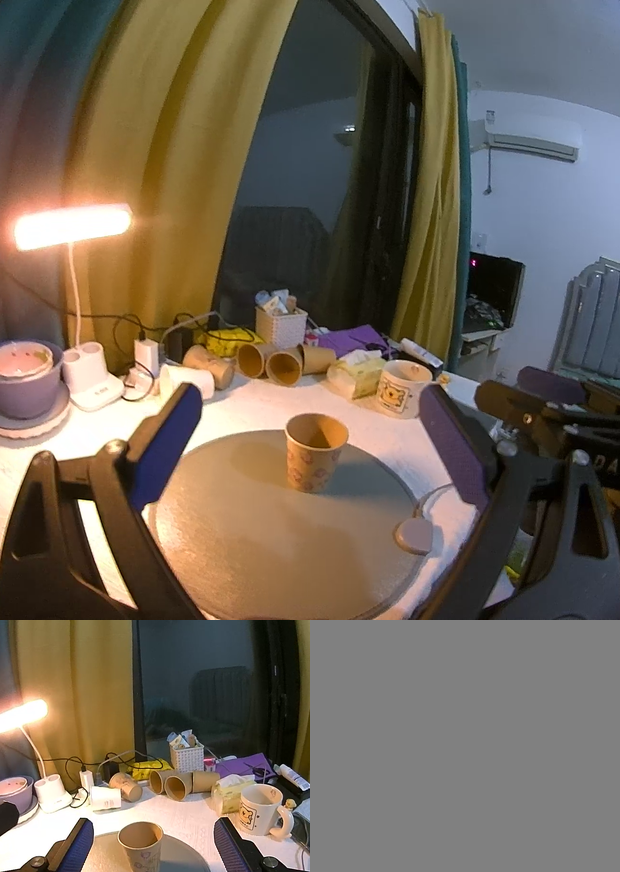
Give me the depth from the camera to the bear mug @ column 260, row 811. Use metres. 0.373 metres
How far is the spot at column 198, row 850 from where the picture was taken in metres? 0.375 metres
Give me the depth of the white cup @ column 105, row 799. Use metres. 0.530 metres
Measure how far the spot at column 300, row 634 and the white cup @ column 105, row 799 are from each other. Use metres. 1.222 metres
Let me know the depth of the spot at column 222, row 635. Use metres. 0.955 metres
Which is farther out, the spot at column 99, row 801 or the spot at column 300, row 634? The spot at column 300, row 634
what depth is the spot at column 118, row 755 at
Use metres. 0.662 metres
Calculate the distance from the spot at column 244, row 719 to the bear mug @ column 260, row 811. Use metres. 0.868 metres
